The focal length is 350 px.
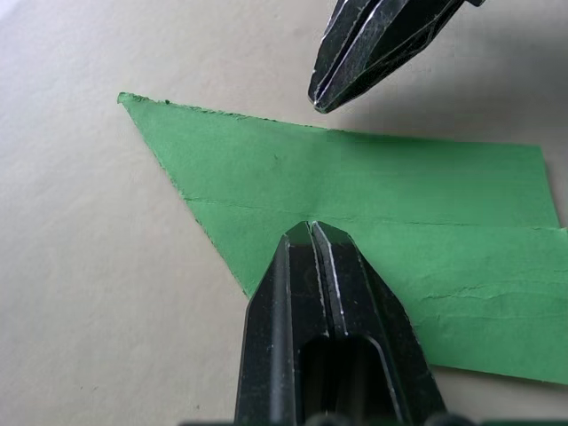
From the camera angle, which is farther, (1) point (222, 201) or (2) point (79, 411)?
(1) point (222, 201)

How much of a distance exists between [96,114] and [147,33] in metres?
0.052

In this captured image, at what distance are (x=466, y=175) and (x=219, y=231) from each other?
3.27 inches

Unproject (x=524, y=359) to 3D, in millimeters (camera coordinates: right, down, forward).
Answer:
(61, 38, 88)

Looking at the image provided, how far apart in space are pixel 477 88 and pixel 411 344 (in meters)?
0.114

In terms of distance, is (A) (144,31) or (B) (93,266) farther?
(A) (144,31)

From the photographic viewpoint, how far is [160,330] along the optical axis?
3.76 inches

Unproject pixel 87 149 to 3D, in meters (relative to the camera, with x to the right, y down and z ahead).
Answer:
(-0.072, -0.023, 0.126)

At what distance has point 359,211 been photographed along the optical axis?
0.107 m

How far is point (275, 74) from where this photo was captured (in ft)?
0.456

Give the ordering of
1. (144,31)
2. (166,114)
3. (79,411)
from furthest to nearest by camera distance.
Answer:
(144,31)
(166,114)
(79,411)

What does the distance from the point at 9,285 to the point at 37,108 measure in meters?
0.075

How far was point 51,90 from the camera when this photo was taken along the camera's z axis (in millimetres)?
143

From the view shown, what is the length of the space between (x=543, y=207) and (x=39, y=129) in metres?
0.181

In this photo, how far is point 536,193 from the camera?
0.365 feet

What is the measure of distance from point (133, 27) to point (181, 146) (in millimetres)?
83

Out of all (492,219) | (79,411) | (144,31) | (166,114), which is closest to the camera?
(79,411)

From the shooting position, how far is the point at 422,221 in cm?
10.7

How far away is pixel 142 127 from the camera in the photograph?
5.07 inches

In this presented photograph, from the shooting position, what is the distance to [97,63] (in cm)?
15.0

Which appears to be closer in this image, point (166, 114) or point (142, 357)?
point (142, 357)

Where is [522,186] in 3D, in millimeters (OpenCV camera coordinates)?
(78, -8, 113)

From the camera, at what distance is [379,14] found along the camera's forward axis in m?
0.093
